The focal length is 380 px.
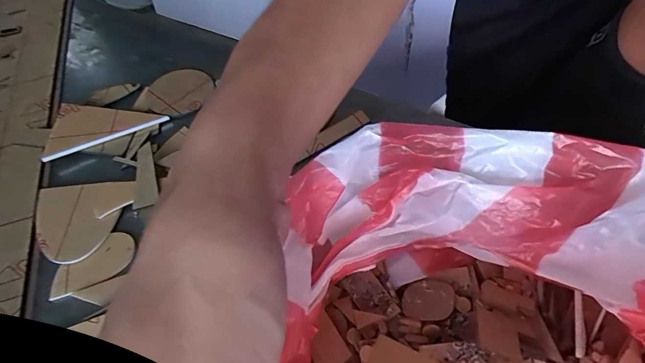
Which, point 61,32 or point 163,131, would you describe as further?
point 61,32

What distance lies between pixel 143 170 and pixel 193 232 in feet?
0.91

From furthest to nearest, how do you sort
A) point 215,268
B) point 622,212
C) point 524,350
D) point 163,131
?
point 163,131 > point 524,350 > point 622,212 > point 215,268

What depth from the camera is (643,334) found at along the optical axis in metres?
0.21

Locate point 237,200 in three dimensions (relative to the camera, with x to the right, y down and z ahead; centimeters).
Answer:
(-2.4, 0.5, 10.5)

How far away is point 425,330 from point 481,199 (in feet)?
0.29

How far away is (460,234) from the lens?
8.09 inches

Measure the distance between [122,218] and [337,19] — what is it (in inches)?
10.45

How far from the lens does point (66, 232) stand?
1.057ft

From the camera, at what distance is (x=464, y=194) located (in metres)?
0.20

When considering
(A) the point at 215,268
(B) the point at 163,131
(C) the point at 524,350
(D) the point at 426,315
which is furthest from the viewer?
(B) the point at 163,131

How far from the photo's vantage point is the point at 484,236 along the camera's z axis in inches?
7.93

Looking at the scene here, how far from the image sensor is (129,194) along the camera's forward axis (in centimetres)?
33.5

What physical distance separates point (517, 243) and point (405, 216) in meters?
0.06

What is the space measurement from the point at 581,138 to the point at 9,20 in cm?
70.2

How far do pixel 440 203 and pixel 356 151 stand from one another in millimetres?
55

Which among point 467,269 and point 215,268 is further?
point 467,269

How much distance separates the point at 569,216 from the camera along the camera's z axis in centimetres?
19.2

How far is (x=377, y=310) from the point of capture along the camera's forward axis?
0.25 m

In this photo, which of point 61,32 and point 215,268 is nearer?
point 215,268

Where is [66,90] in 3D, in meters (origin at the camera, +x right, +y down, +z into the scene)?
(-0.291, -0.104, 0.431)

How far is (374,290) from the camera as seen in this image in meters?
0.26

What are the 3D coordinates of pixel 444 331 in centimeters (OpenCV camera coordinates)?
(7.5, 9.2, 23.2)
